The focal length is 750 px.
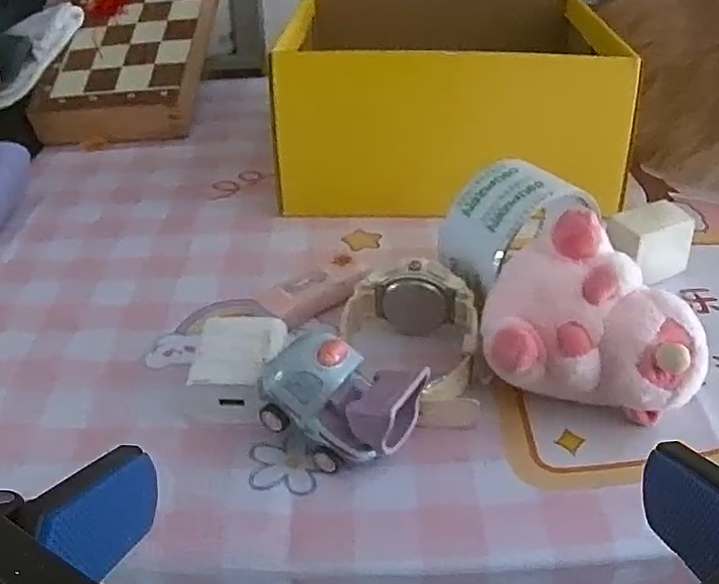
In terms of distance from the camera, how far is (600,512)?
0.301 m

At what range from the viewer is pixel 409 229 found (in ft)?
1.651

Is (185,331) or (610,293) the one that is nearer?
(610,293)

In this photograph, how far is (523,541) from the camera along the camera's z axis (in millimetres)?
292

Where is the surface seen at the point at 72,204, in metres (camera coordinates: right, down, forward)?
(-0.222, -0.066, 0.548)

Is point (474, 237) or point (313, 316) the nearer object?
point (474, 237)

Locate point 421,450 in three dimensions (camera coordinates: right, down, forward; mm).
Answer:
(28, 72, 338)

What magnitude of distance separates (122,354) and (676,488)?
0.333 m

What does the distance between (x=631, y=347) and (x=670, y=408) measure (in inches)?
2.39

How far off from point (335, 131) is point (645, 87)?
0.870ft

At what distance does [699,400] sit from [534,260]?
0.386 ft

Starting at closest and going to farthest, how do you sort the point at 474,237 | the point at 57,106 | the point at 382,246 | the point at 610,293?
the point at 610,293
the point at 474,237
the point at 382,246
the point at 57,106

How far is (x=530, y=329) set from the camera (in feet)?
1.067

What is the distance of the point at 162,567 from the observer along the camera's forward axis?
28.6 centimetres

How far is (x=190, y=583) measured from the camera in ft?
0.941

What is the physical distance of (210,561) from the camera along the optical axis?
0.945ft

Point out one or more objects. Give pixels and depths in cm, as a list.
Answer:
- open yellow cardboard box (450,118): 47.1 cm

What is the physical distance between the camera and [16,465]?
12.98 inches
